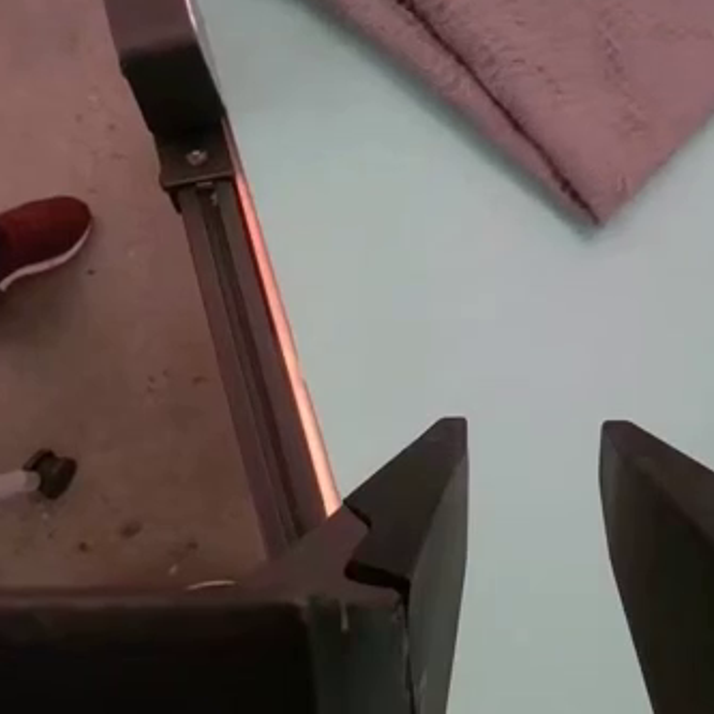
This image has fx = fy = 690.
Is the fabric at x=586, y=41 higher or lower than the gripper's aim point in the wrist camera, and by what distance? Answer in a sentence.
The up/down offset of the fabric at x=586, y=41 from the tool axis, in the end effector's frame, is 6.8cm up.

Left or right of the claw is the fabric at x=586, y=41? Answer in a sentence.
The fabric at x=586, y=41 lies to the gripper's right.

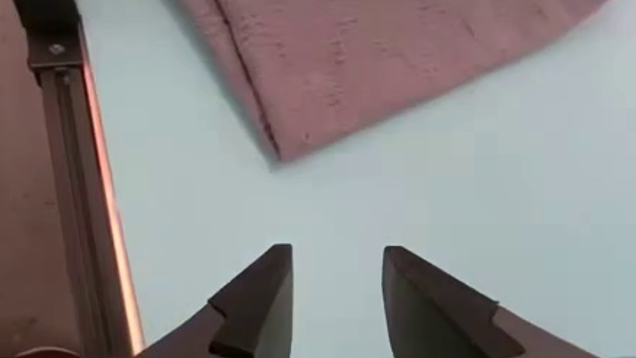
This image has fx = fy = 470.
Is the fabric at x=357, y=15 higher or lower than the gripper's aim point in the wrist camera, and by what distance? Answer in a sentence.
The up/down offset of the fabric at x=357, y=15 from the tool axis, in the end effector's frame, is 5.2cm up.

Left or right of the claw is the fabric at x=357, y=15? Answer in a sentence.
The fabric at x=357, y=15 lies to the gripper's right.

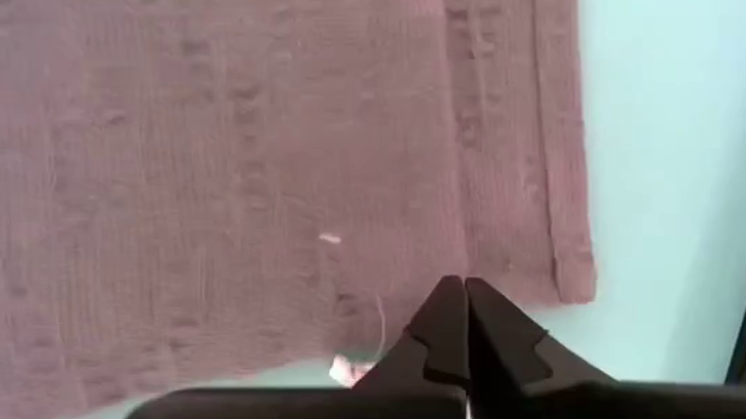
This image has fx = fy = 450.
Is the fabric at x=277, y=142 higher or lower than the gripper's aim point in the wrist camera, and by what distance? Answer in a sentence.
The up/down offset of the fabric at x=277, y=142 from the tool axis, in the end effector's frame, is 3.5cm up.

Left or right of the claw is the fabric at x=277, y=142? Answer in a sentence.
The fabric at x=277, y=142 lies to the gripper's left.

